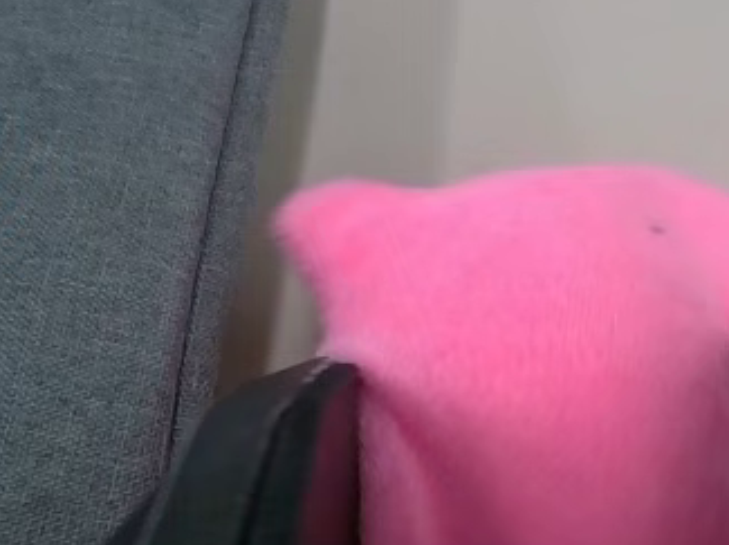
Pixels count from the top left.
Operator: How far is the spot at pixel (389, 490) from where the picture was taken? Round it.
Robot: 3 inches
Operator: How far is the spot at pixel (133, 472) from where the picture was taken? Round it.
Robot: 4 inches
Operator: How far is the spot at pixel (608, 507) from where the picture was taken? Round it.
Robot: 3 inches
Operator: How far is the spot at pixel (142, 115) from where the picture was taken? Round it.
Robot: 6 inches
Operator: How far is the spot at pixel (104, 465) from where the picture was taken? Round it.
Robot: 4 inches
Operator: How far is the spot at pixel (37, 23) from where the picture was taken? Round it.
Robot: 6 inches
